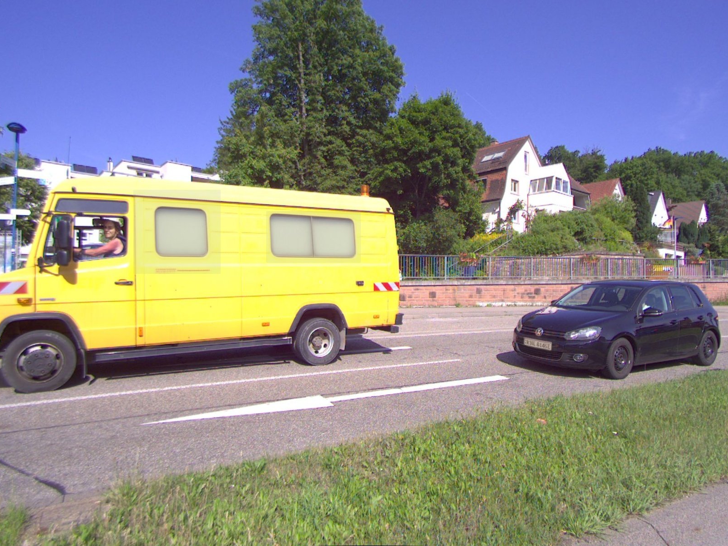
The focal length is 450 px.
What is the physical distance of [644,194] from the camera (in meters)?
75.8

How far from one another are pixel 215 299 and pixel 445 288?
1350 centimetres

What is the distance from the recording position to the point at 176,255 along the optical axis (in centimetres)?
716

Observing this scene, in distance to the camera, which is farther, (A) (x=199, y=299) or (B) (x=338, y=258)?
(B) (x=338, y=258)

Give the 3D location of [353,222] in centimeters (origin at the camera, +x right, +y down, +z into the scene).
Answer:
(-18, -83, 770)

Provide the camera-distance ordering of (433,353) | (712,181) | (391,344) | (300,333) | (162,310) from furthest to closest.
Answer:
1. (712,181)
2. (391,344)
3. (433,353)
4. (300,333)
5. (162,310)

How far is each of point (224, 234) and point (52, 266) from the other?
2111 mm

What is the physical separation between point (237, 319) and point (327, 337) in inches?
62.3

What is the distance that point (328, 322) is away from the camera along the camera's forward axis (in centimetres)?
733

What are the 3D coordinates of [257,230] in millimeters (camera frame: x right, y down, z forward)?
(-1615, -627, 6871)

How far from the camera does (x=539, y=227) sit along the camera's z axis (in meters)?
29.2

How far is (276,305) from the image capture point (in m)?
6.97

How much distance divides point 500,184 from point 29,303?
36666 mm

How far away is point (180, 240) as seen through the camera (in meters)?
7.24

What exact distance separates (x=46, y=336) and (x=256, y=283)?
265 centimetres

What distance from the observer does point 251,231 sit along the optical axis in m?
6.82

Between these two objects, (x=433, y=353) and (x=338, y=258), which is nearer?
(x=338, y=258)

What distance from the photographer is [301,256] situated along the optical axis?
719 cm

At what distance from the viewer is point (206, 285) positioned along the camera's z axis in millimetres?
6447

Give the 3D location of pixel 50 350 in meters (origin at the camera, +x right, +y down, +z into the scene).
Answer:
(-3.79, 0.90, 5.48)

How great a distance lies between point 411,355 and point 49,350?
572cm

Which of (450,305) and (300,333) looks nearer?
(300,333)

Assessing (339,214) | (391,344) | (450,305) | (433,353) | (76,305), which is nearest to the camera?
(76,305)
